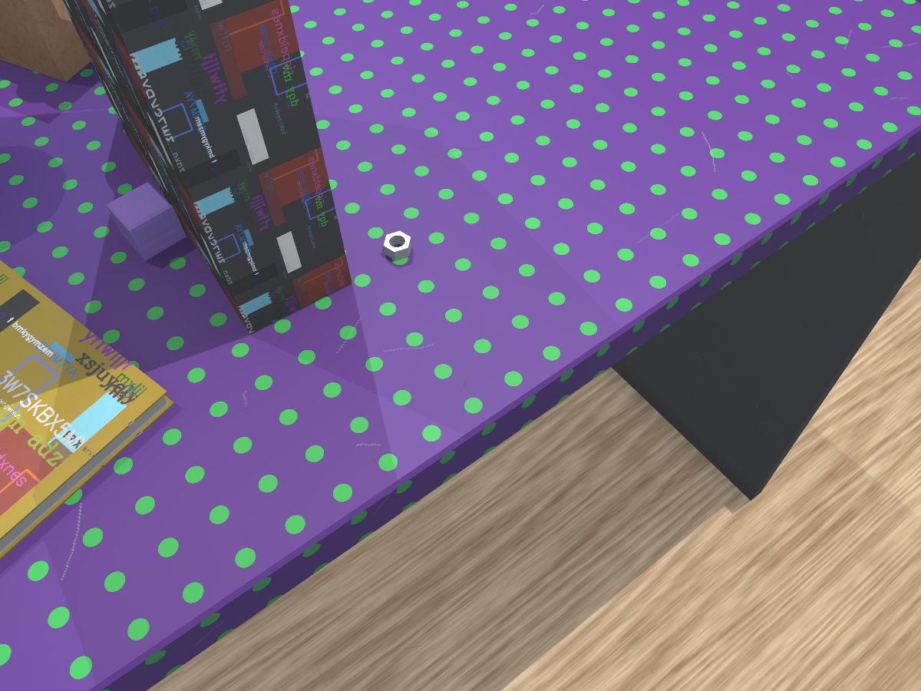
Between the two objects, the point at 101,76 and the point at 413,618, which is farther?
the point at 413,618

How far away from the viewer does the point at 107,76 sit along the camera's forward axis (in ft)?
1.246

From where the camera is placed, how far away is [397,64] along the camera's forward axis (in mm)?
501

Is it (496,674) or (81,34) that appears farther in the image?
(496,674)

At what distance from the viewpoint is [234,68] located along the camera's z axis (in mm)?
278

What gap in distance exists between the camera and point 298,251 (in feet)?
1.183

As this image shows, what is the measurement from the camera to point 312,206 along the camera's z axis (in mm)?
346

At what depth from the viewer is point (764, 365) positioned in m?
0.864

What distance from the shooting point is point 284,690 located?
91.5 centimetres

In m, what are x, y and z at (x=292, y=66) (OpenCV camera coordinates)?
(-0.062, -0.103, 0.291)

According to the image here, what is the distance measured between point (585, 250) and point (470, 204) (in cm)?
6.9

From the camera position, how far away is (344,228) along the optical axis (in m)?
0.421

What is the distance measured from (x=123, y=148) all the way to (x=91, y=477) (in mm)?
215

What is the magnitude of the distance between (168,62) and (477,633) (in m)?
0.822

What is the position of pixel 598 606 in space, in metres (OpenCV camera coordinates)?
(0.168, 0.319, 0.960)

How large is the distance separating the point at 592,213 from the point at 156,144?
0.219 metres
